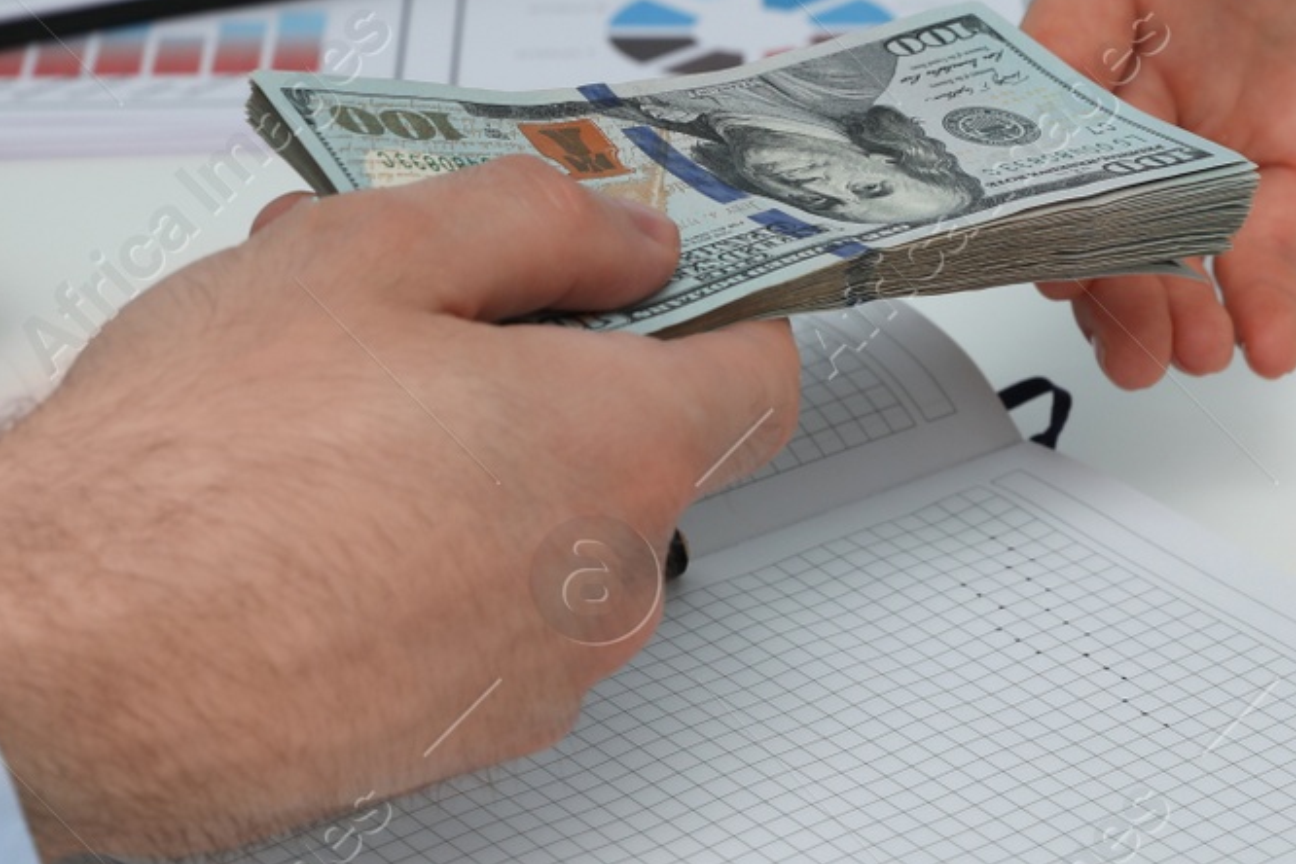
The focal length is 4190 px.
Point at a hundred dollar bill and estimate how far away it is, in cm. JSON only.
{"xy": [822, 164], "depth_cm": 60.2}
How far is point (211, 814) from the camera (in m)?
0.499
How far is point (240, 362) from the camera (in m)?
0.515
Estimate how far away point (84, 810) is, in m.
0.495
